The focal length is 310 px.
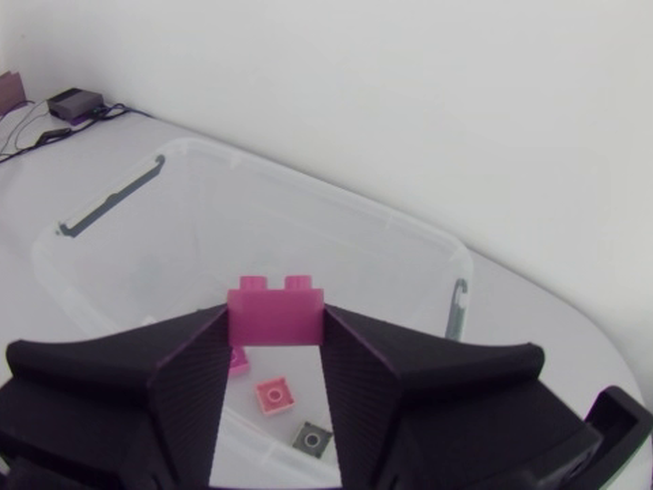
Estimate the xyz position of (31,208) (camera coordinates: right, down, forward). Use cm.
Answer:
(-53.9, -6.0, 37.6)

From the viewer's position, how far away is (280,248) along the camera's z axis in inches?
11.47

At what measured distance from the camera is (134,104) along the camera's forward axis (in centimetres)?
64.8

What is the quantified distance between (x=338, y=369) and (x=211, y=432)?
0.132ft

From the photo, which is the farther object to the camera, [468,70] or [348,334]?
[468,70]

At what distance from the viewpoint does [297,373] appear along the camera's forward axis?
0.307 meters

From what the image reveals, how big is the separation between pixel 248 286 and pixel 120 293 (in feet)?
0.780

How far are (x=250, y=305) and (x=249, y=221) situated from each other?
201 mm

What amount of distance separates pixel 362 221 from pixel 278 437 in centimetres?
21.7

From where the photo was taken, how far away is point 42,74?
76.6cm

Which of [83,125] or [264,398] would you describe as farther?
[83,125]

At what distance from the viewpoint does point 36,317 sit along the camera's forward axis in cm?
25.9

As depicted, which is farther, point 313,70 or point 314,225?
point 313,70

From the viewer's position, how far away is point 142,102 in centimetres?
63.4

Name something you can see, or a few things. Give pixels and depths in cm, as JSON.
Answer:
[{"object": "pink duplo brick", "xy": [275, 306], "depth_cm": 9.6}]

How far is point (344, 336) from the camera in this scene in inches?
3.05

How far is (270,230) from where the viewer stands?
28.3 cm

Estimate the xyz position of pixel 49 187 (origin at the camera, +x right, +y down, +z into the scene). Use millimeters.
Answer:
(-542, -110, 422)
